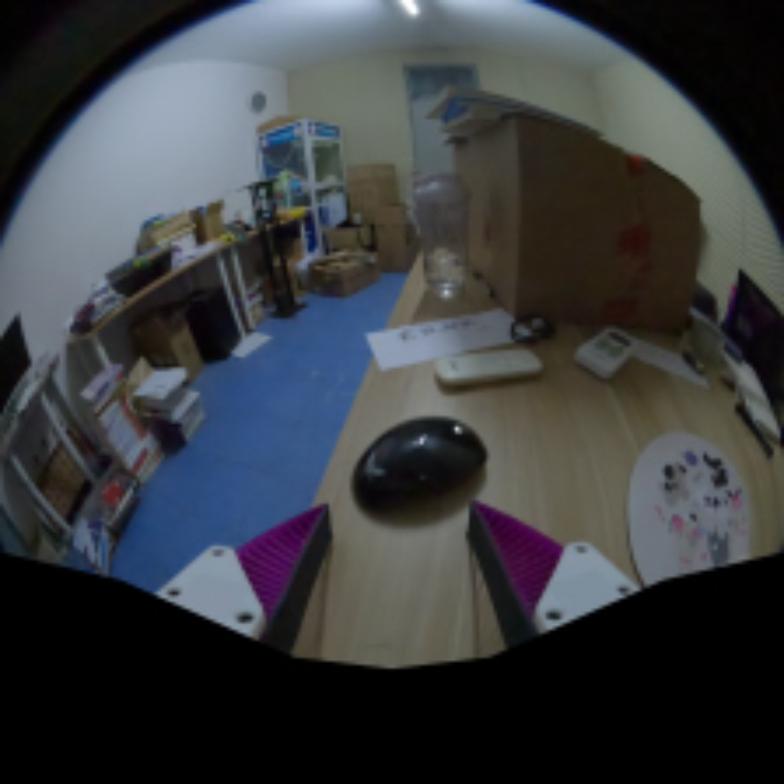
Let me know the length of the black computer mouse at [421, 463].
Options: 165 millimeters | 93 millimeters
93 millimeters
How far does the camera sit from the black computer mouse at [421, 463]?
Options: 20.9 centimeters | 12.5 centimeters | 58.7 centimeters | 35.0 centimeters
20.9 centimeters
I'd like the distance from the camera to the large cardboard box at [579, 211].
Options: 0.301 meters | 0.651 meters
0.301 meters
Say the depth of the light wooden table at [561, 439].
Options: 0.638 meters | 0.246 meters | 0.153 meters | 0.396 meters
0.246 meters
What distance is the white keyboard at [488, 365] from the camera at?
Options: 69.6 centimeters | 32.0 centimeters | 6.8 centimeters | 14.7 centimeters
32.0 centimeters
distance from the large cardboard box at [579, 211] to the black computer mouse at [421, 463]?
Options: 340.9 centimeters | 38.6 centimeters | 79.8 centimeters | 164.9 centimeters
38.6 centimeters
